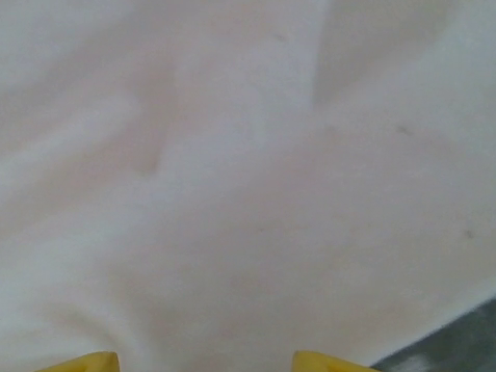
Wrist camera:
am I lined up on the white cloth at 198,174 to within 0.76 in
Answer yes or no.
no
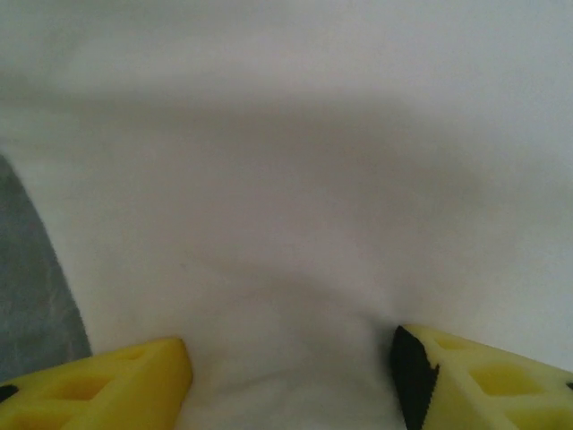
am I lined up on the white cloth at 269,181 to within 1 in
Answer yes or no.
no
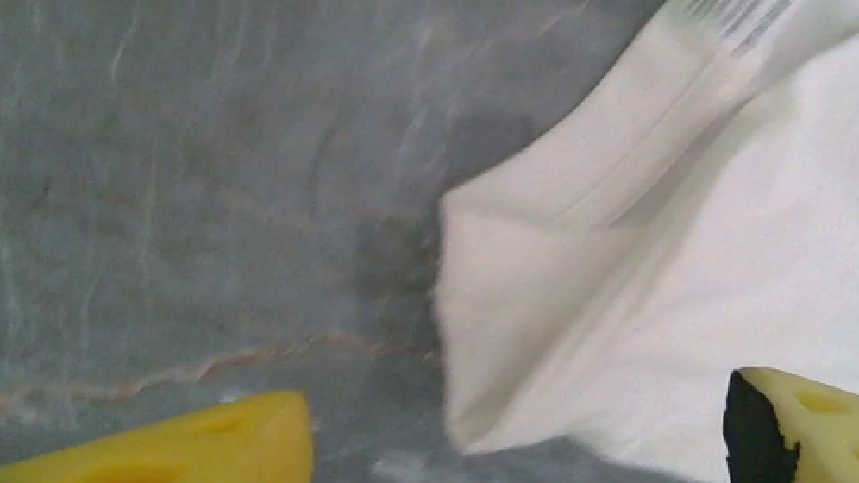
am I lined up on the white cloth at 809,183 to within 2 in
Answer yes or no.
no
